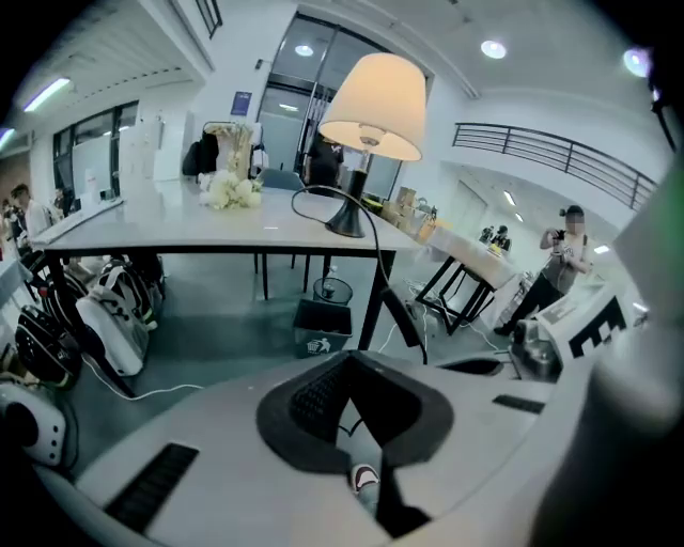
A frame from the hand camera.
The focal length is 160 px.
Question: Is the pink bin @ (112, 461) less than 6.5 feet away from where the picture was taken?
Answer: I can't spot any pink bin.

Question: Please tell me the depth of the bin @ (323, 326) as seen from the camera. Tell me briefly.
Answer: Around 2.8 feet.

